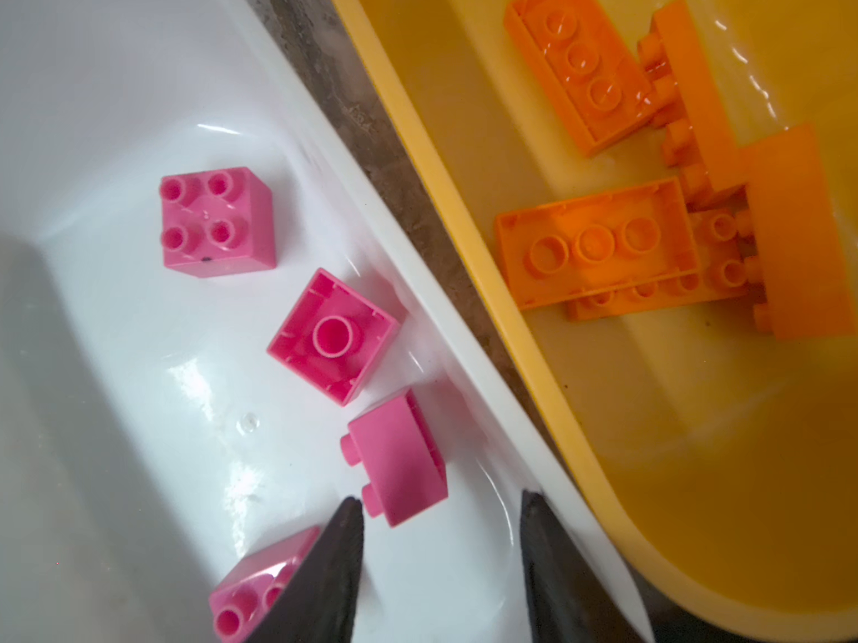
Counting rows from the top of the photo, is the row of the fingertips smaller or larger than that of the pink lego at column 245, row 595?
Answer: The row number is smaller for the fingertips.
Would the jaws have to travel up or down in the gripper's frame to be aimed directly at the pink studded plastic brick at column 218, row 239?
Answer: It's up.
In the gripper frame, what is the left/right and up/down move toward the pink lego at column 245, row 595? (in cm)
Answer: Shift 6.1 centimetres to the left and 4.4 centimetres down.
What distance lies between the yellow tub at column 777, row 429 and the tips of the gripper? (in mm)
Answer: The gap is 125 millimetres.
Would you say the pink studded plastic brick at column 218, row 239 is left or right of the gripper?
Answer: Left!
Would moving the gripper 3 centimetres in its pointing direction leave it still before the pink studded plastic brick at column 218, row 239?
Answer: Yes
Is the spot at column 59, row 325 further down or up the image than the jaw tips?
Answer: In the image, the spot at column 59, row 325 appears further up.
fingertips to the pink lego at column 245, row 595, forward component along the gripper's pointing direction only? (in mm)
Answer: It's 6 millimetres.
